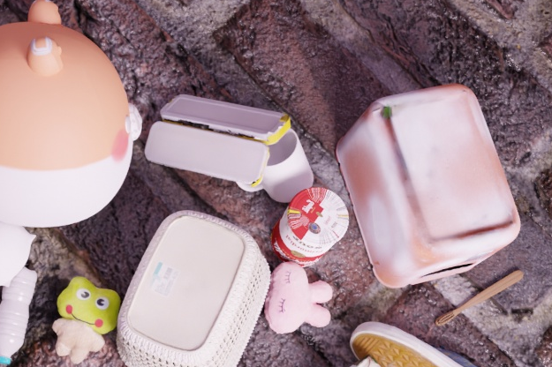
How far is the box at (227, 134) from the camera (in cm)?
118.3
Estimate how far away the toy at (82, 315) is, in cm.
114.4
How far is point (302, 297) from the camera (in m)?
1.161
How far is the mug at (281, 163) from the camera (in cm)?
119.8
